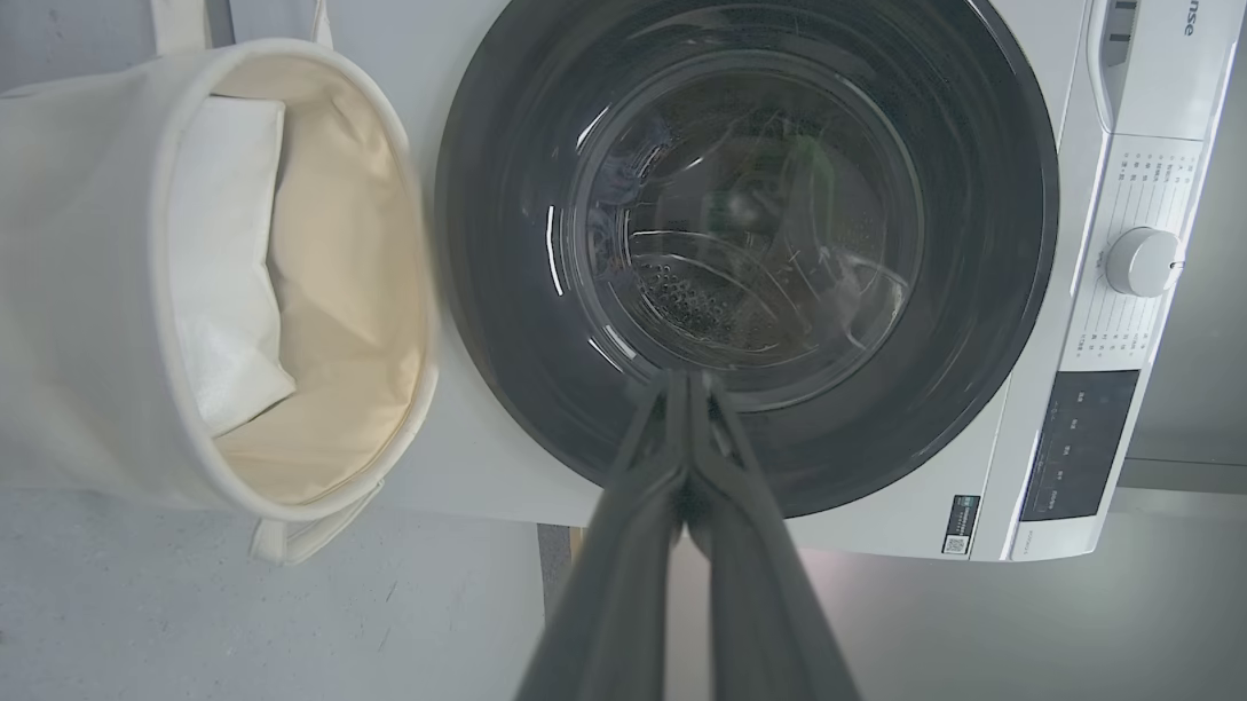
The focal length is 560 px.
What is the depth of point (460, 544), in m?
1.03
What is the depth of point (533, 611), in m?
1.44
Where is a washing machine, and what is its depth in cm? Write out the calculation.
Position in the image: (814, 149)
Edges: (434, 242), (1185, 242)
Apparent size = 1185 - 434 = 751 px
Actual size ~ 61.6 cm
Depth = focal length * actual size / apparent size = 560 * 61.6 / 751 = 45.9 cm
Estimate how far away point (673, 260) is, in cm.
52.6
